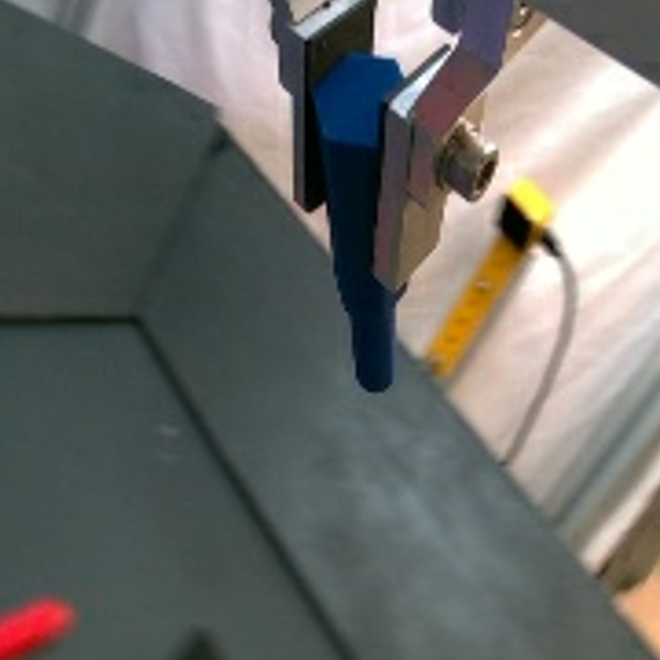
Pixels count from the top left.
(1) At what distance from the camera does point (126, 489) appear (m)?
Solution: Point (126, 489) appears at a camera distance of 0.457 m.
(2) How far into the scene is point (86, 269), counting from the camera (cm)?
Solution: Looking through the camera, point (86, 269) is about 55.5 cm away.
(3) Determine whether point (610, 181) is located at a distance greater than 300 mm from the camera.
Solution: Yes
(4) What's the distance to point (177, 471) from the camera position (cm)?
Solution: From where the picture was taken, point (177, 471) is about 50.9 cm away.
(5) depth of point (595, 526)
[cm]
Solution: Looking through the camera, point (595, 526) is about 56.9 cm away.
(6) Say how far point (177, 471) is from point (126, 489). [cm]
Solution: The Euclidean distance from point (177, 471) to point (126, 489) measures 5.8 cm.
